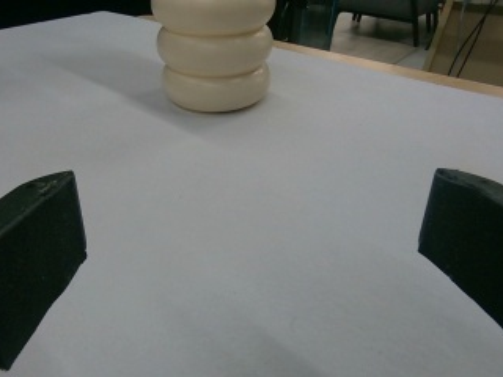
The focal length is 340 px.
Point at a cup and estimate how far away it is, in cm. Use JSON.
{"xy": [216, 54], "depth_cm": 27.9}
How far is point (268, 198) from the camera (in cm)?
21.6
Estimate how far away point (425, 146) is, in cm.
26.2
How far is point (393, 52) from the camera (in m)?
2.71
